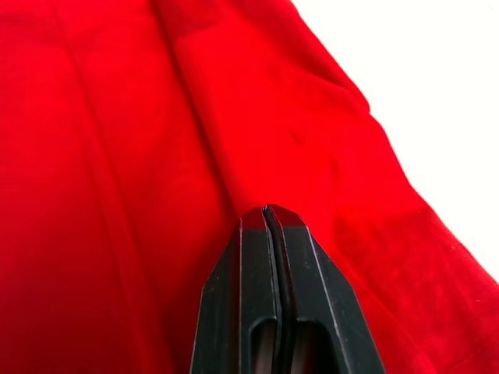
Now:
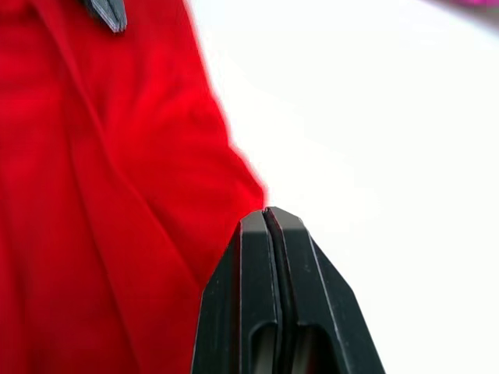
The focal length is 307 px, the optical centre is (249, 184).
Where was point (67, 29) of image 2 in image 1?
out of view
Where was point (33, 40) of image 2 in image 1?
out of view
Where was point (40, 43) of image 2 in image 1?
out of view
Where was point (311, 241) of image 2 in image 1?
on the gripper
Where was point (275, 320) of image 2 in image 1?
on the gripper
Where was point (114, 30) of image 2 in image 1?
out of view
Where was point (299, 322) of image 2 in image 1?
on the gripper
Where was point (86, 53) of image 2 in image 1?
out of view
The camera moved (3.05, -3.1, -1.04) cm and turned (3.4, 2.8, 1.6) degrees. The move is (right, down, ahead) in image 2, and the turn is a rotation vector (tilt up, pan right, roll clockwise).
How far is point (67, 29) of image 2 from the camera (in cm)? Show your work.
Match in image 1: out of view, so can't triangulate
Estimated depth ≈ 17.8 cm
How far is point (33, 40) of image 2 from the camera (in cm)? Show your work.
Match in image 1: out of view, so can't triangulate
Estimated depth ≈ 16.7 cm
